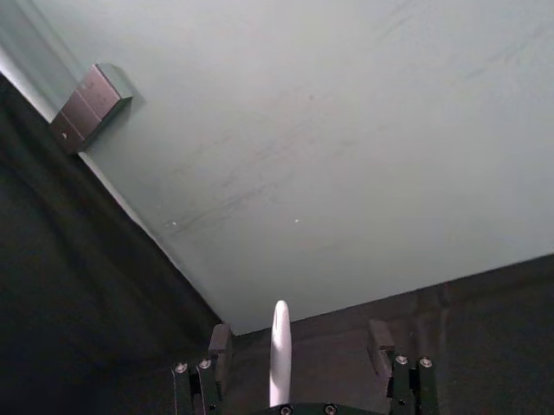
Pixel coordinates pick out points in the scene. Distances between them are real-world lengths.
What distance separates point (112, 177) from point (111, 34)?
14.25 inches

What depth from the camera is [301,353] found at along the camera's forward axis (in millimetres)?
414

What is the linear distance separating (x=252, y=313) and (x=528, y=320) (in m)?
0.777

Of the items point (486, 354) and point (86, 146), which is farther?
point (86, 146)

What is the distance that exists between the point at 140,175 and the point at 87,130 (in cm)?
15.8

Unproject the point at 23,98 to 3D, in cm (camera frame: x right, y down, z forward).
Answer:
(-63.9, -27.8, 85.3)

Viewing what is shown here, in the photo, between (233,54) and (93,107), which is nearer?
(233,54)

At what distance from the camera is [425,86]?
0.567 metres

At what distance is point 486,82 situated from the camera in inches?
21.09

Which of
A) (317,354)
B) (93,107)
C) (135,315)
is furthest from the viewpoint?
(135,315)

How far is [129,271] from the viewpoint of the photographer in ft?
3.050

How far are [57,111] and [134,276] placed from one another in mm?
471

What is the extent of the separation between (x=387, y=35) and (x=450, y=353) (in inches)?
18.99

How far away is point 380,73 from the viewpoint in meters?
0.581

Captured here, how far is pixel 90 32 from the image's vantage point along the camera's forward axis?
0.733m

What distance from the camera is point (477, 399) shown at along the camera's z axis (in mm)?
259

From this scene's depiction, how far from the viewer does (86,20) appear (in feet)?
2.370

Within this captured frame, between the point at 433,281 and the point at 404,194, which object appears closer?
the point at 404,194

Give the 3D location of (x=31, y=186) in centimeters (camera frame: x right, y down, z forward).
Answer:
(-61.0, -5.4, 84.1)

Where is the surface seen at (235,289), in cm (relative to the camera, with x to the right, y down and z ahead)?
(-11.6, 22.8, 95.5)

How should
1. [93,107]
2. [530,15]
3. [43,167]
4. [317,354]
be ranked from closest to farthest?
[317,354] < [530,15] < [93,107] < [43,167]

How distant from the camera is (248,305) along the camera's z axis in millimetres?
967

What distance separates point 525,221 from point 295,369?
50.5cm
